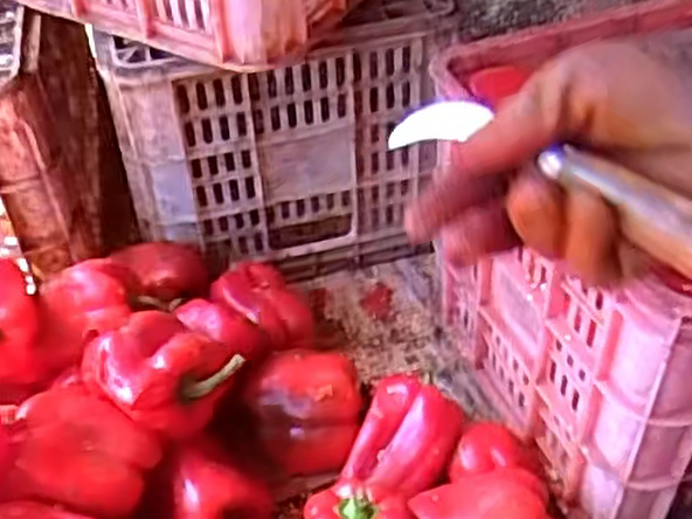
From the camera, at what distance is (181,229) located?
89.3cm

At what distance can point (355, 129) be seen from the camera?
2.826 ft

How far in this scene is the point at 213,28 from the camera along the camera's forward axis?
28.07 inches

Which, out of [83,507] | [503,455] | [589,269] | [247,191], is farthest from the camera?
[247,191]

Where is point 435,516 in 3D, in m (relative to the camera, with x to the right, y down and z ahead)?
(0.069, 0.198, 0.670)

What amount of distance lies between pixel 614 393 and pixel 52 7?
0.604 meters

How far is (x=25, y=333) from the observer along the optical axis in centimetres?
72.9

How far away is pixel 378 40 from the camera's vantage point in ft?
2.588

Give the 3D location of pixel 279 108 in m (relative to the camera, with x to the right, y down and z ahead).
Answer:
(-0.062, -0.143, 0.817)

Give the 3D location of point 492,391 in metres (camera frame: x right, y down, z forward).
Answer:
(0.140, 0.126, 0.831)

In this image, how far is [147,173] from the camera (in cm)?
84.3

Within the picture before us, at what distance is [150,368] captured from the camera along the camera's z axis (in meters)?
0.670

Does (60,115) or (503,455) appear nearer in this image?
(503,455)

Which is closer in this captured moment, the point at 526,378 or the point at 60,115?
the point at 526,378

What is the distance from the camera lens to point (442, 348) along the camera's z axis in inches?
35.05

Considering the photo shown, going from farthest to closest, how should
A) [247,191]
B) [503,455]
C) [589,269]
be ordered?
1. [247,191]
2. [503,455]
3. [589,269]

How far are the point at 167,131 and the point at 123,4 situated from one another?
0.393 ft

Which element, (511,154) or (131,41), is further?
(131,41)

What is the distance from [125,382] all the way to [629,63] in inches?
17.70

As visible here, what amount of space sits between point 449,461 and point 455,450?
1.0 centimetres

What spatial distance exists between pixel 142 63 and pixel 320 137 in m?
0.187

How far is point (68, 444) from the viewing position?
2.201 feet

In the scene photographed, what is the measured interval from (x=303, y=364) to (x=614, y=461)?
28.1 centimetres
